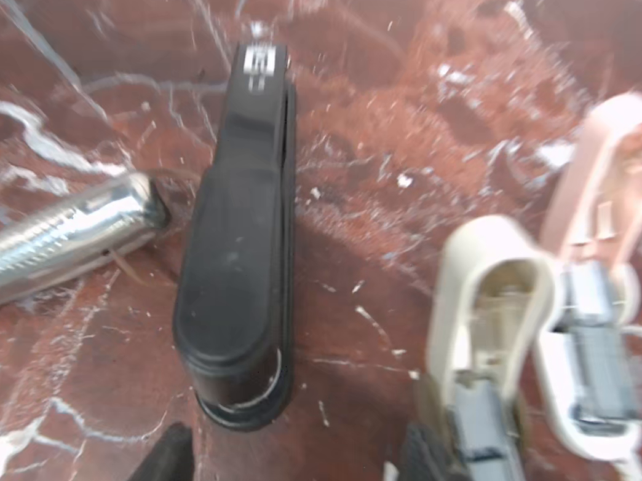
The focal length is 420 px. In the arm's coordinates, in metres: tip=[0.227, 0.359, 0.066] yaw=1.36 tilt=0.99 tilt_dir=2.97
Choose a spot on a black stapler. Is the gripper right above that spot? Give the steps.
Black stapler: pixel (232, 311)
Going straight down, the gripper lands at: (299, 449)
Offset right in the image ≈ -0.014 m
Offset up in the image ≈ 0.028 m
Image right, in the arm's axes = (cos(yaw), sin(yaw)) = (cos(1.36), sin(1.36)) = (0.209, 0.978)
Image up, in the arm's axes = (-sin(yaw), cos(yaw)) = (-0.978, 0.209)
Move = offset right × image right + offset up × image up = -0.014 × (0.209, 0.978) + 0.028 × (-0.978, 0.209) = (-0.030, -0.008) m
Target = tip + move = (0.227, 0.359) + (-0.030, -0.008) = (0.197, 0.351) m
Distance to move = √((-0.030)² + (-0.008)²) = 0.031 m
Lined up (within 0.02 m)? 0.031 ≥ 0.02, so no
